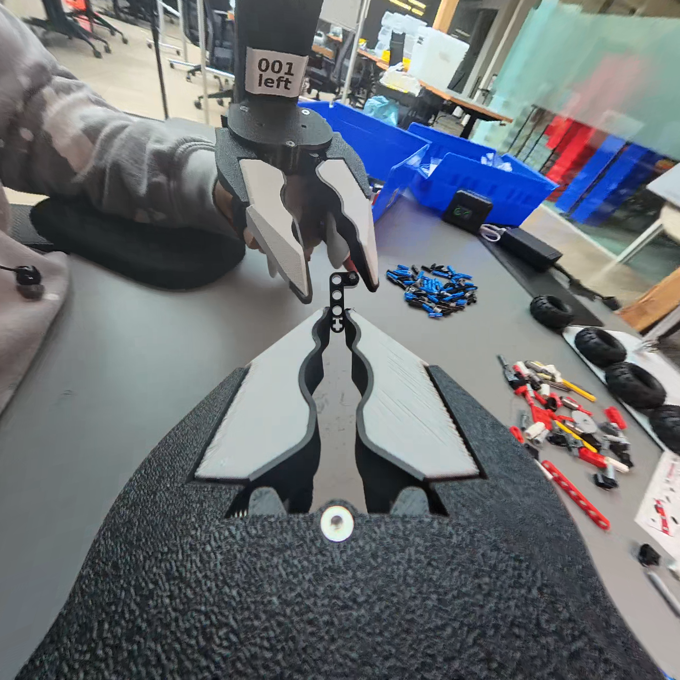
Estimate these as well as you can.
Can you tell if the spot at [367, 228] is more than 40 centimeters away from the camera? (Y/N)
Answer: N
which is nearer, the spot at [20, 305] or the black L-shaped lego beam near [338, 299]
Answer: The black L-shaped lego beam near [338, 299]
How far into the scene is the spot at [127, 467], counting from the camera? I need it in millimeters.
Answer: 164 millimeters
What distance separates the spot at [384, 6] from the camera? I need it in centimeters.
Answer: 484.0 centimeters
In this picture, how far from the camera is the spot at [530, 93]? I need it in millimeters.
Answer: 4333 millimeters
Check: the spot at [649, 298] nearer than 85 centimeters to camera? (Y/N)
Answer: N
